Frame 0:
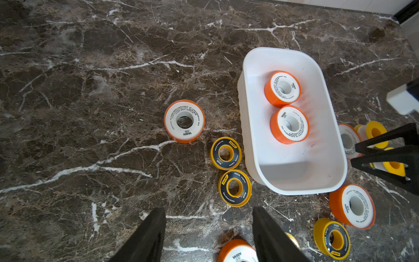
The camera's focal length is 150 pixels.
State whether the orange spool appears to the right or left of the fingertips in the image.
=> Right
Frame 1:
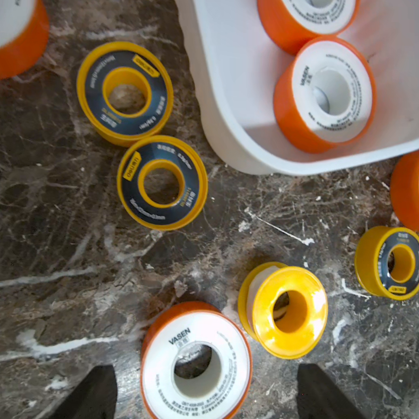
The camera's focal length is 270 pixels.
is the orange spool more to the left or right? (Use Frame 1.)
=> Right
